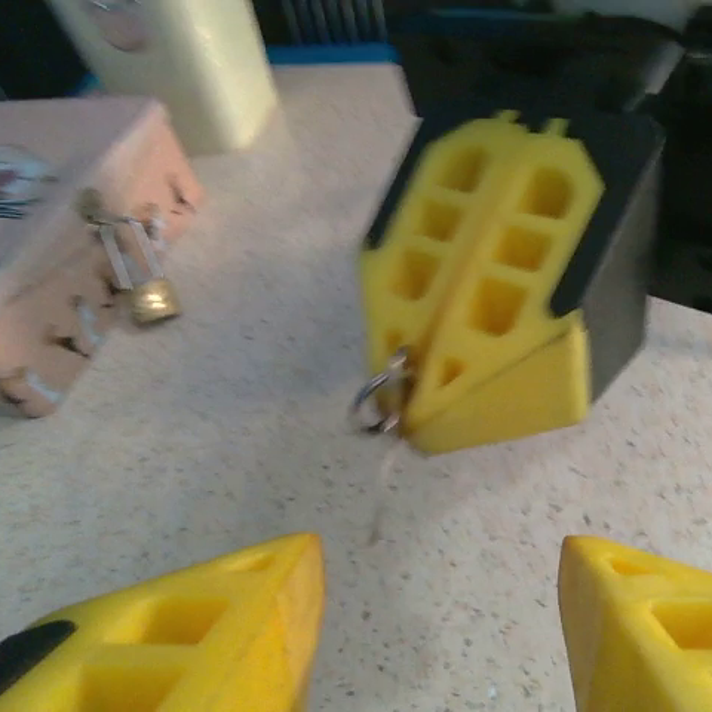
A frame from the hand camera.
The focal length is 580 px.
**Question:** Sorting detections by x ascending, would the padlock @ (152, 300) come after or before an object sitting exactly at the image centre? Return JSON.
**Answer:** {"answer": "before"}

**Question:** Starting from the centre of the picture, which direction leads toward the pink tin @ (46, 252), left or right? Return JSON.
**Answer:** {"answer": "left"}

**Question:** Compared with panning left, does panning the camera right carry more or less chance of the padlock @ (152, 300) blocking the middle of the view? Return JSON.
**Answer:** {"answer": "less"}

